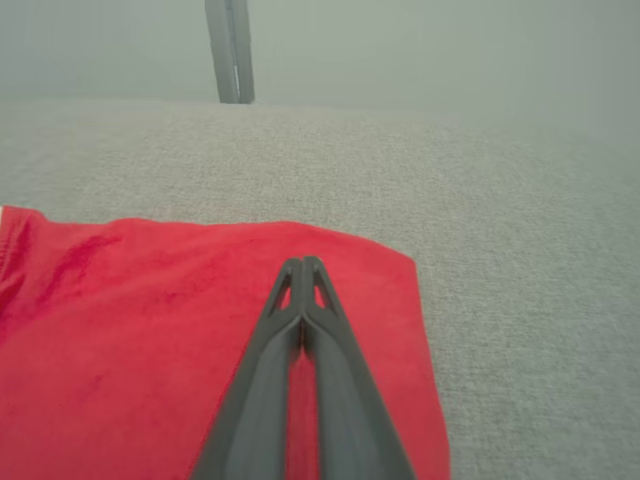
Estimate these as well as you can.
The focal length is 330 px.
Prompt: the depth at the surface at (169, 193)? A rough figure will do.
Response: Approximately 21 cm.

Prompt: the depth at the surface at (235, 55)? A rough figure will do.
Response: Approximately 56 cm.

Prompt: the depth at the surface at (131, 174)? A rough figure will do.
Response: Approximately 23 cm.

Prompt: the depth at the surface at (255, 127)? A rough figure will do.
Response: Approximately 29 cm.

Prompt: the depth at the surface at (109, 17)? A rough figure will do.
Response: Approximately 50 cm.

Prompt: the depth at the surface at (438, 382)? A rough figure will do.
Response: Approximately 15 cm.

